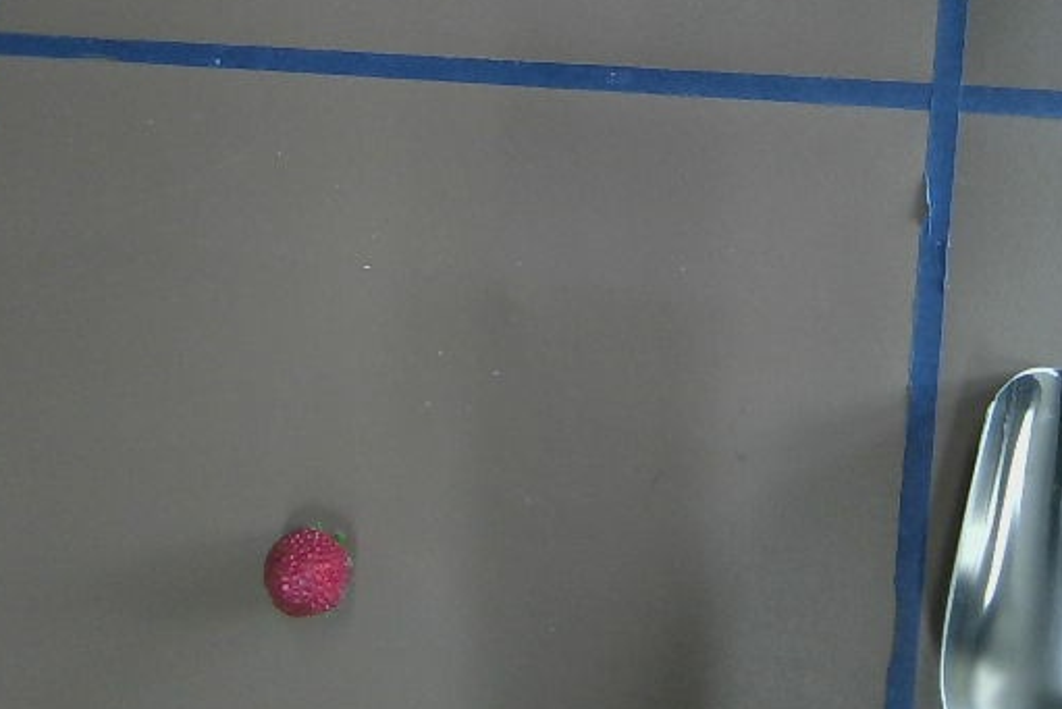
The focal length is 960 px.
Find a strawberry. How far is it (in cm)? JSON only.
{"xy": [310, 566], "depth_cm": 35.3}
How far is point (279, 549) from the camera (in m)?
0.360
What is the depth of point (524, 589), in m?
0.364
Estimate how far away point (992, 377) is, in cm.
34.2
